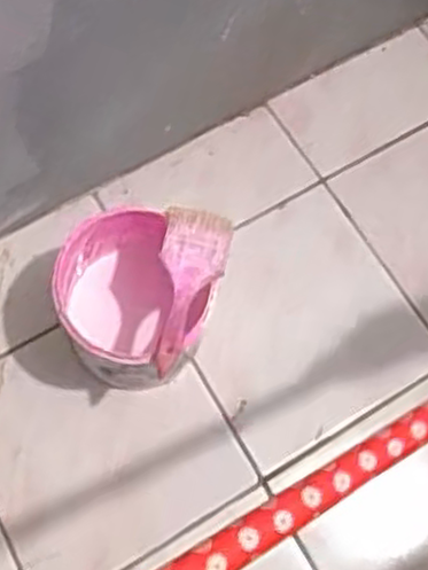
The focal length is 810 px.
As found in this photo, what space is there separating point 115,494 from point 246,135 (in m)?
0.49

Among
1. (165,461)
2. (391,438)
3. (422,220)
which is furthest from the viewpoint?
(422,220)

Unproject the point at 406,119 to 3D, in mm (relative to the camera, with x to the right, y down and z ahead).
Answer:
(282, -242, 1182)

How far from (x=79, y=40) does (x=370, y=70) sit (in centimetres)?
61.5

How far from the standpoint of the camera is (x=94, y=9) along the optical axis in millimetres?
681

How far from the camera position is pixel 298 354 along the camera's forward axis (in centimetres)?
103.7

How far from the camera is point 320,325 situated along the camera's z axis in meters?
1.05

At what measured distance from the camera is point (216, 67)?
3.034 ft

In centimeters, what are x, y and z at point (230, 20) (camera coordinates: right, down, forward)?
(1.8, -28.6, 85.1)

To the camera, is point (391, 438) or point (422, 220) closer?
point (391, 438)

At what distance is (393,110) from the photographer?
119.1 centimetres

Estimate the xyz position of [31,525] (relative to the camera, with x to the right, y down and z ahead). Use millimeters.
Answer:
(-205, 265, 952)

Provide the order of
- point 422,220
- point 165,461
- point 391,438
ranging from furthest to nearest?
point 422,220, point 165,461, point 391,438

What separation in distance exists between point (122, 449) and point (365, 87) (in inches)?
24.58

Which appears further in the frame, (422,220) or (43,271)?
(422,220)

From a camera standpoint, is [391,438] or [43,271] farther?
[43,271]

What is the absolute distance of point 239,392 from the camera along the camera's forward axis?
1024 mm

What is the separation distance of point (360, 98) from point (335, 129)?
59 millimetres

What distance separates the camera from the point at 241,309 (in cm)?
105.6

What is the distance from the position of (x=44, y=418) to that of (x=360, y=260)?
44.0 cm

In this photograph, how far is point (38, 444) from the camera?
0.98 meters

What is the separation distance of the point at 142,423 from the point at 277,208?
326mm

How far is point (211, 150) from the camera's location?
1.11 m
